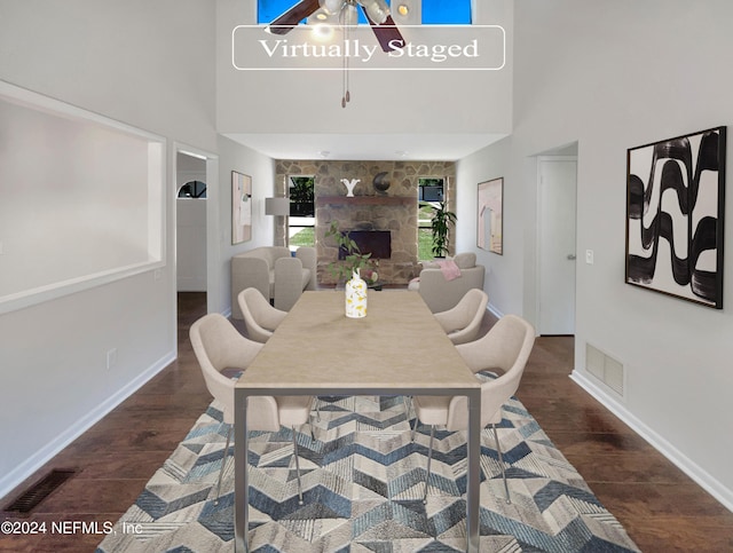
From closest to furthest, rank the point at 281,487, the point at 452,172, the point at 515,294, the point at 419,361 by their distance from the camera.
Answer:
the point at 419,361 → the point at 281,487 → the point at 515,294 → the point at 452,172

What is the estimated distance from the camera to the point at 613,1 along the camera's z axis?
10.7ft

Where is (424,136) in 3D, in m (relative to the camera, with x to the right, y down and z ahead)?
(0.69, -1.67, 5.76)

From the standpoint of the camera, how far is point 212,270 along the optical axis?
229 inches

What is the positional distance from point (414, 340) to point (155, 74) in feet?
10.3

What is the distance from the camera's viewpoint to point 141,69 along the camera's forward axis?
3.64 metres

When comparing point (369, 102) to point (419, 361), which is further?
point (369, 102)

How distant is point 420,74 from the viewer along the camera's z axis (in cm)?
546

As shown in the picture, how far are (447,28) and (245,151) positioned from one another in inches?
125

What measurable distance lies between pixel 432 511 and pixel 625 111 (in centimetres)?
272

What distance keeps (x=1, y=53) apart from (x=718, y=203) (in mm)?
3404

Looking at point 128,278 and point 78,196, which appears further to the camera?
point 78,196

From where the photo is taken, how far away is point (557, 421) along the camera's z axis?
3133mm

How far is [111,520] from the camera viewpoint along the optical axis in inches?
82.1

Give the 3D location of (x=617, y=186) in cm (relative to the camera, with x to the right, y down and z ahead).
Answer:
(171, -62, 329)

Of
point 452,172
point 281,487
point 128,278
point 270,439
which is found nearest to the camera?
point 281,487

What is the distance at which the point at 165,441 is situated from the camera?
283 cm

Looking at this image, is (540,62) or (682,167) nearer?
(682,167)

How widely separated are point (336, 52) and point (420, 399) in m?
4.53

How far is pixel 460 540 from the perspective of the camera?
6.35ft

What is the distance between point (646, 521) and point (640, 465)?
0.57 metres

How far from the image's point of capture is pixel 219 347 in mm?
2486

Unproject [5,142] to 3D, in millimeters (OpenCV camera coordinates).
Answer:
(-3195, -1185, 4273)
